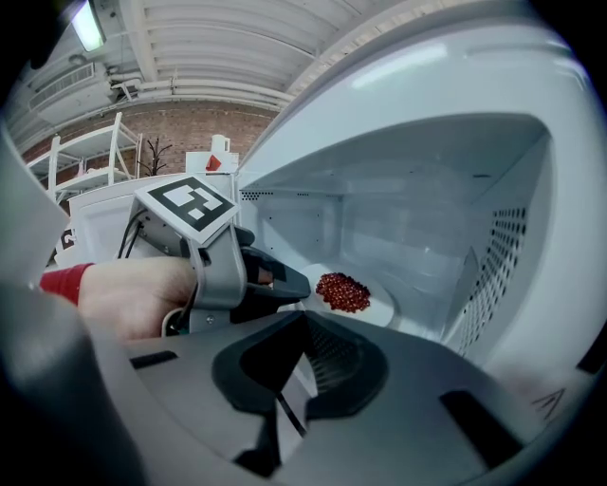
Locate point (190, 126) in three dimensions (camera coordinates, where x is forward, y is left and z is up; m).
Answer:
(1.288, 1.443, 1.479)

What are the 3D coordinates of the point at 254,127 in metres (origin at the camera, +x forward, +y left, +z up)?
(1.718, 0.663, 1.631)

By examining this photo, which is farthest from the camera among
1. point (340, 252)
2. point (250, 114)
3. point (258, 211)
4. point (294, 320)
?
point (250, 114)

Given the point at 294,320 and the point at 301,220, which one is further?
the point at 301,220

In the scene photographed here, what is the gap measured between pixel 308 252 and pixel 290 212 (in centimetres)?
10.0

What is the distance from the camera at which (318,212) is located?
0.298 m

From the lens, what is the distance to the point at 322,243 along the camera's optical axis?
32.6 cm

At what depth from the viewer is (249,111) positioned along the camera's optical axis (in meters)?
1.608

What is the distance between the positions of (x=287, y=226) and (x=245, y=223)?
0.082 metres

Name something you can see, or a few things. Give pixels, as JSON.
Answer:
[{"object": "white plate", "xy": [378, 305]}, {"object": "food", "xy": [342, 290]}]

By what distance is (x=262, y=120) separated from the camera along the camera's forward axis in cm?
173.2

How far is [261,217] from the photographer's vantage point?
239 mm

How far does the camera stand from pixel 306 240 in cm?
30.4

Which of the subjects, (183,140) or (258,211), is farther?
(183,140)

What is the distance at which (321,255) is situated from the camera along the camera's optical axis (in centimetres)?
33.2

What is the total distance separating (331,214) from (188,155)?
1487 millimetres

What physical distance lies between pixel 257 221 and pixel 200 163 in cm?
138.2

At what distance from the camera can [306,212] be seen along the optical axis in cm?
28.5
